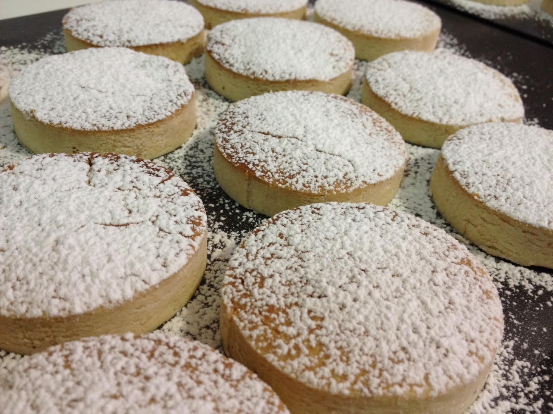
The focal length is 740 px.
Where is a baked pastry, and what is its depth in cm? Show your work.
Position in the image: (306, 152)
Edge pixels: (215, 148), (406, 155)
Apparent span = √((406 - 215)² + (155 - 148)²) = 191 px
Real span ≈ 5.8 cm
Depth = focal length · real span / apparent span = 740 · 5.8 / 191 = 22.5 cm
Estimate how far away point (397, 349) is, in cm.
17.5
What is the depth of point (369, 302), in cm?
18.3
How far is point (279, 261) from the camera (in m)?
0.191
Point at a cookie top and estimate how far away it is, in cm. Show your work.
Position in the image: (363, 300)
Edge pixels: (229, 269), (501, 333)
Apparent span = √((501 - 229)² + (333 - 269)²) = 279 px
Real span ≈ 6.9 cm
Depth = focal length · real span / apparent span = 740 · 6.9 / 279 = 18.3 cm
